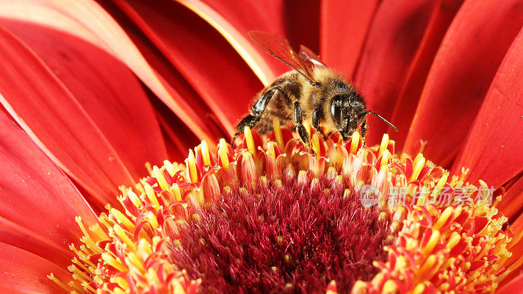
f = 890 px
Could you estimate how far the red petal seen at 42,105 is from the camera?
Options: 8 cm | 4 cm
8 cm
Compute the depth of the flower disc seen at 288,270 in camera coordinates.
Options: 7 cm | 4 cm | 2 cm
7 cm
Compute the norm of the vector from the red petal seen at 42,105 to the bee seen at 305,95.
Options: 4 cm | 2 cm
2 cm
